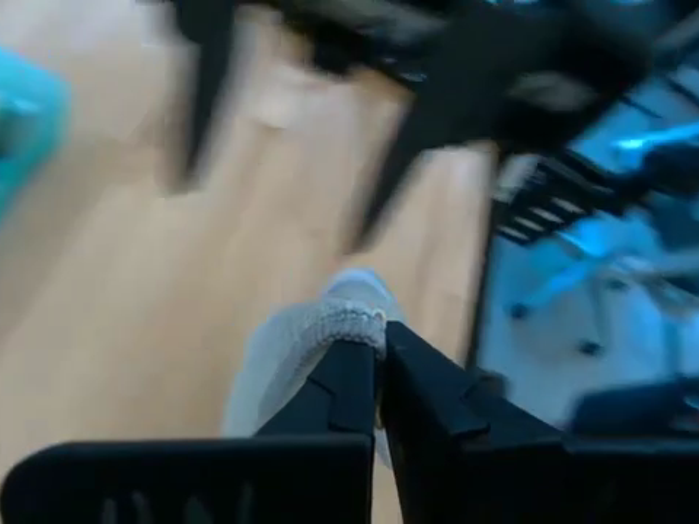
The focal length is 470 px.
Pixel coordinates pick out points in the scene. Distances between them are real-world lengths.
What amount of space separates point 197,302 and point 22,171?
0.208 meters

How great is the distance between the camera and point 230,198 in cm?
54.9

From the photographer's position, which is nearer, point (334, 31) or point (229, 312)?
point (334, 31)

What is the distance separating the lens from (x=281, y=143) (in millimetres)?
607

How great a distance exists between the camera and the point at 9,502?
0.034 m

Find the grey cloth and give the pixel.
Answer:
(297,350)

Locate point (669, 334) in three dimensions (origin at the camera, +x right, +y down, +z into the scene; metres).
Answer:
(1.462, 0.331, 2.191)

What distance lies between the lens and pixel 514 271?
1.870m

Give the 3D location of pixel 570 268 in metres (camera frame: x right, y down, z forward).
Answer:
(0.859, 0.026, 1.864)

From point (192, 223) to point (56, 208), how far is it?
13.4 cm

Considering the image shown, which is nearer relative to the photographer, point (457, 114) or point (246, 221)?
point (457, 114)

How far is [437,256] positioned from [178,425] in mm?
396

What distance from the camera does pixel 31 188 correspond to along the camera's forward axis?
45.2 centimetres

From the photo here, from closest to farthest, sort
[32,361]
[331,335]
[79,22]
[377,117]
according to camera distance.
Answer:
[331,335], [32,361], [79,22], [377,117]

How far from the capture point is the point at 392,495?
0.517 m

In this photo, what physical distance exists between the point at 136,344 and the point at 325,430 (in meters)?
0.443

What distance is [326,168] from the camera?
2.057ft

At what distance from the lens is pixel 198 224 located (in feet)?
1.705
